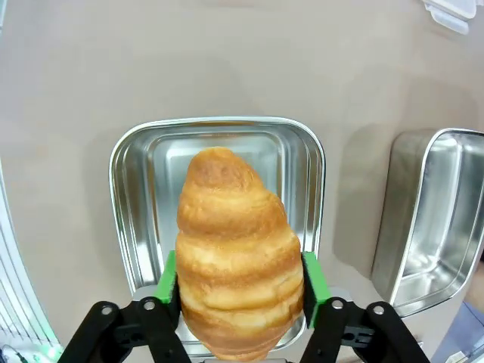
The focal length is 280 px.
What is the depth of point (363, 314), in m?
0.092
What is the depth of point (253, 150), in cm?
20.4
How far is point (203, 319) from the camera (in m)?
0.102
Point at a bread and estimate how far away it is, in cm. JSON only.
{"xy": [239, 266], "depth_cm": 9.9}
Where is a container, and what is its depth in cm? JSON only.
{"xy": [432, 218], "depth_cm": 25.6}
